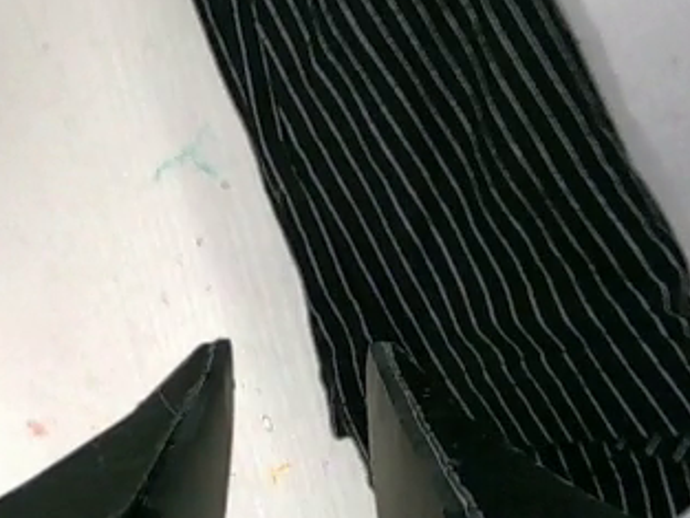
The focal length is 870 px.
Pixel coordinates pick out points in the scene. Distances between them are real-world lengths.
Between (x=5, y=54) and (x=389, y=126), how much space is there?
0.482 feet

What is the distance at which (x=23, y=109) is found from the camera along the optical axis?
0.285 m

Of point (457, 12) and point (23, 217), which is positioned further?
point (23, 217)

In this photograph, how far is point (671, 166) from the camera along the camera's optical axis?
19.3 centimetres

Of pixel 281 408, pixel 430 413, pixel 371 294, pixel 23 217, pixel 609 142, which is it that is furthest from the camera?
pixel 23 217

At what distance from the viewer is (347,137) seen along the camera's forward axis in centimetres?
22.4

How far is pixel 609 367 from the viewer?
0.203 metres

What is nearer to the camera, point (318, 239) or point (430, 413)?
point (430, 413)

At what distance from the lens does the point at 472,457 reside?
9.4 cm

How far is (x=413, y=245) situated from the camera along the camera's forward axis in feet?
0.728

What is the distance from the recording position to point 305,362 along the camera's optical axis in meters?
0.249

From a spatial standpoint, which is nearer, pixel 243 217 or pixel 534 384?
pixel 534 384

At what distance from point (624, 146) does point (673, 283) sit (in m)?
0.032

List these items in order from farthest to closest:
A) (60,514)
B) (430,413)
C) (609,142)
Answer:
1. (609,142)
2. (430,413)
3. (60,514)

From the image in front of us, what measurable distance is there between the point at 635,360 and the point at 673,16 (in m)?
0.076

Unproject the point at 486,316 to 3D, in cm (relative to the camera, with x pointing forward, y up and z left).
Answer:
(21.6, -1.4, -3.4)

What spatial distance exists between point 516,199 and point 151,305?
0.411 ft

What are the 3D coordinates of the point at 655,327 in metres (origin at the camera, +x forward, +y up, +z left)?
(0.197, -0.015, -0.069)

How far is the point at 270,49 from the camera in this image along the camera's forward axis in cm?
22.8

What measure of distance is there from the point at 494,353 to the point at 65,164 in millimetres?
153

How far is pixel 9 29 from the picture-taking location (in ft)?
0.921

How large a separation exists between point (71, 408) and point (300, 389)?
0.315ft

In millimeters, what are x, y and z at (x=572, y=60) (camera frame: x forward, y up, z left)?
(195, 45, -51)
